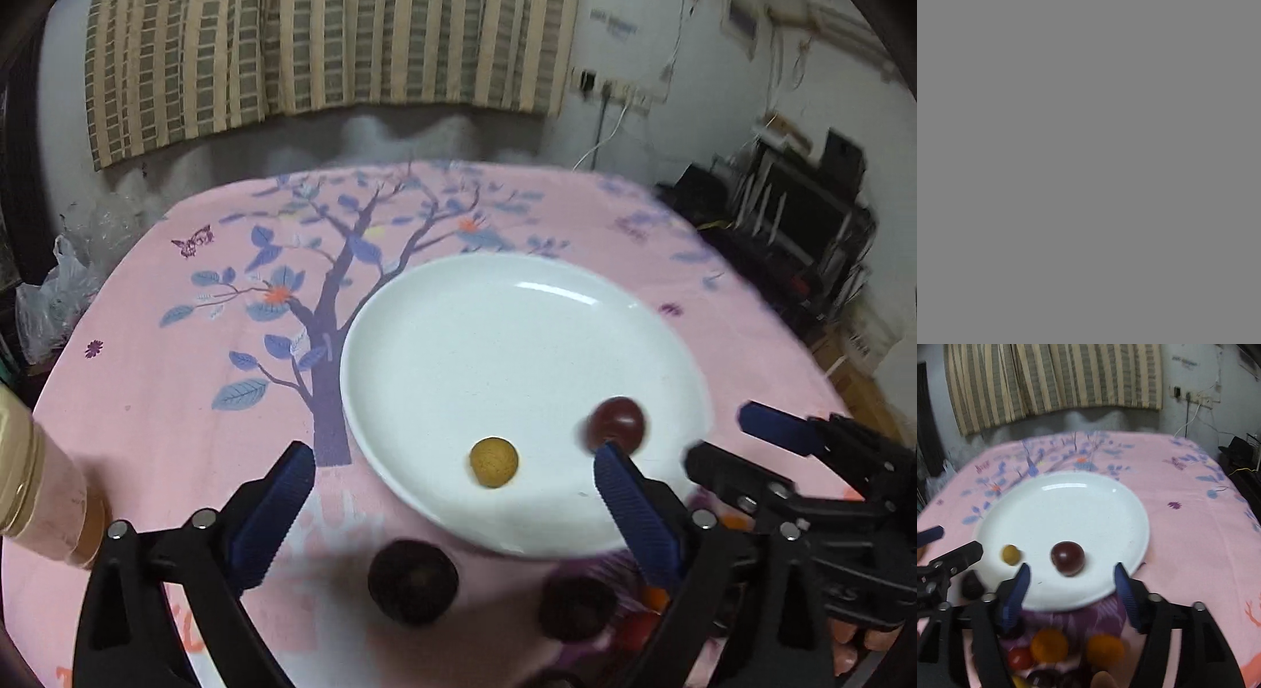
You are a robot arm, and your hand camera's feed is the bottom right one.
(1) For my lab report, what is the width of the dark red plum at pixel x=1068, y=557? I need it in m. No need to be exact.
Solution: 0.04 m
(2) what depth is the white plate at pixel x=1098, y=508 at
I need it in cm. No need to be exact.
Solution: 26 cm
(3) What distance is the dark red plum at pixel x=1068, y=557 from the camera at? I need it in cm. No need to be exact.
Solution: 17 cm
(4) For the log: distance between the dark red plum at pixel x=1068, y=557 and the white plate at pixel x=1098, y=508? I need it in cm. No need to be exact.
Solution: 12 cm
